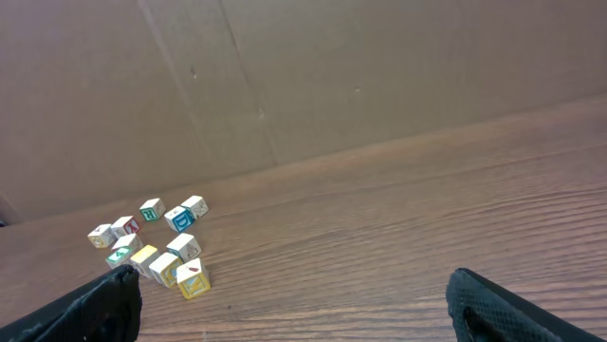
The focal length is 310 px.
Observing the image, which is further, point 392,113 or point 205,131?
point 205,131

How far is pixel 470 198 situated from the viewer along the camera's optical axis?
15.22 inches

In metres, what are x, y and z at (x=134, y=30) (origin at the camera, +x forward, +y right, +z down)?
(0.571, -0.312, -0.260)

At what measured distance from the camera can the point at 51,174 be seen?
779 mm

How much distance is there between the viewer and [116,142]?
27.47 inches

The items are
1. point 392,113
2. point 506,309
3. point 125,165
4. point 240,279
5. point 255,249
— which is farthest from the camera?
point 125,165

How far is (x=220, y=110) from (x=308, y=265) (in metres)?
0.388

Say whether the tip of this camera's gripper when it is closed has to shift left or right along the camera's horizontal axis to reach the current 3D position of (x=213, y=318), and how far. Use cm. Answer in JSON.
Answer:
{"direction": "left", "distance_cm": 9.5}

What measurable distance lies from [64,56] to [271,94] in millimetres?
431

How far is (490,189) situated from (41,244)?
849 millimetres

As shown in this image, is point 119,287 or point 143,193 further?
point 143,193

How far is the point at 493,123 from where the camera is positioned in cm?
54.1

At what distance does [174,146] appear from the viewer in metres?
0.679

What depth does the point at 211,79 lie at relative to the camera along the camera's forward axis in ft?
1.954

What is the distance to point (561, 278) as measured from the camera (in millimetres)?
260

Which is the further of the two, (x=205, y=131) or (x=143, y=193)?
(x=143, y=193)

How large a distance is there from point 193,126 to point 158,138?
9.3 cm

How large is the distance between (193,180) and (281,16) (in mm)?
404

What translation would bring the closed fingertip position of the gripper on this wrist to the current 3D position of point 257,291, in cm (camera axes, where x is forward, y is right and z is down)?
(25.7, -4.9, 10.4)

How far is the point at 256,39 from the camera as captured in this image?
0.552 meters

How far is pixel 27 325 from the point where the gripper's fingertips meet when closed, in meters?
0.064

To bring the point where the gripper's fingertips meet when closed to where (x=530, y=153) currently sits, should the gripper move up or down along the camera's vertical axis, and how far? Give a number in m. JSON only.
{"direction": "up", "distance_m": 0.058}

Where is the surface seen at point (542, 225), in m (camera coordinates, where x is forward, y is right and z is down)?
(0.315, 0.250, 0.058)

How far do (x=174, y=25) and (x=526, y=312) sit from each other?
637 millimetres

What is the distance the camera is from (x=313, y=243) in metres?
0.397

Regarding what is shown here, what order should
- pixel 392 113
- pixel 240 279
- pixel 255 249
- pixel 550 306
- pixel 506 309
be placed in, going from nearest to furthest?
pixel 506 309 < pixel 550 306 < pixel 240 279 < pixel 255 249 < pixel 392 113

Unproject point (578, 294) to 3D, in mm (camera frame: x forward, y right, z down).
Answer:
(246, 223, 101)
